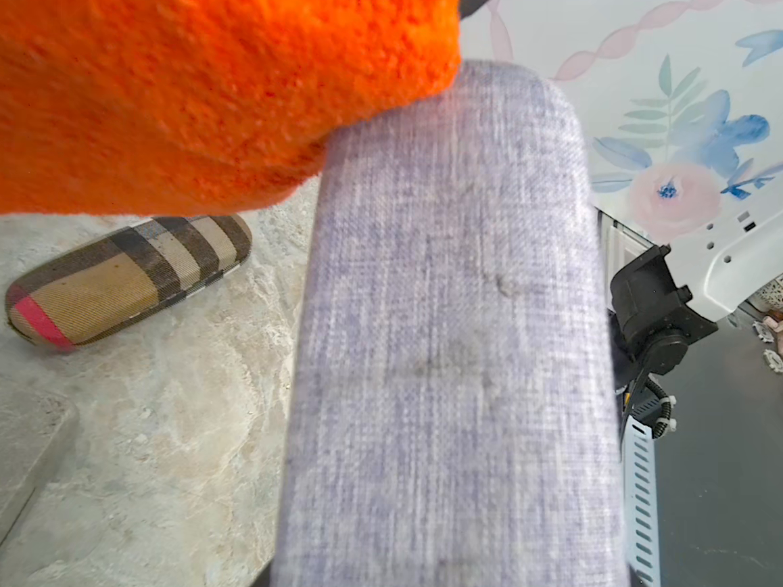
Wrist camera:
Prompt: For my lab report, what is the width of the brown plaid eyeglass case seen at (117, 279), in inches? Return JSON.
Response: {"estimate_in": 2.4}

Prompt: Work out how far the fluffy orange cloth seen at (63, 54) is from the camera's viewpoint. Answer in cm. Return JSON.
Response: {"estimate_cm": 7.6}

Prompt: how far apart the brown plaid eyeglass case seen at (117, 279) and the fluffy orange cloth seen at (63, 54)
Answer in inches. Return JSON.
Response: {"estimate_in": 11.0}

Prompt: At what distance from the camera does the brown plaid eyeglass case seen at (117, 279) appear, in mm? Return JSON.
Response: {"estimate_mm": 305}

